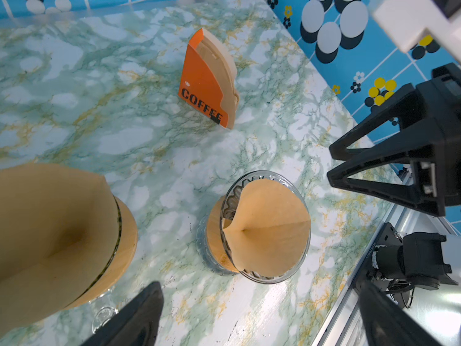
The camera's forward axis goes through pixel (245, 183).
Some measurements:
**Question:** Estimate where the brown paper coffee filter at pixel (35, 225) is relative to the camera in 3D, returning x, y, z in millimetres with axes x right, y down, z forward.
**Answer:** (-175, 39, 162)

